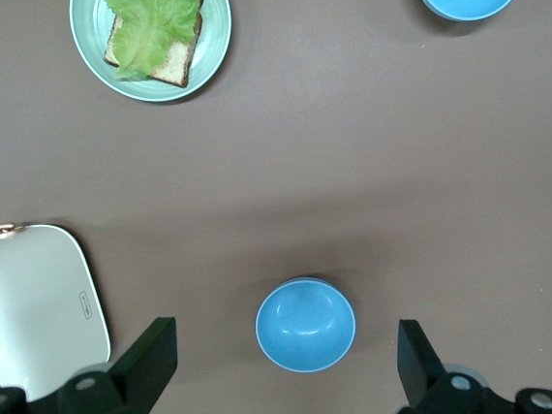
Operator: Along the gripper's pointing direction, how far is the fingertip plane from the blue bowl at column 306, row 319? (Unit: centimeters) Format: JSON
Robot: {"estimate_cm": 37}
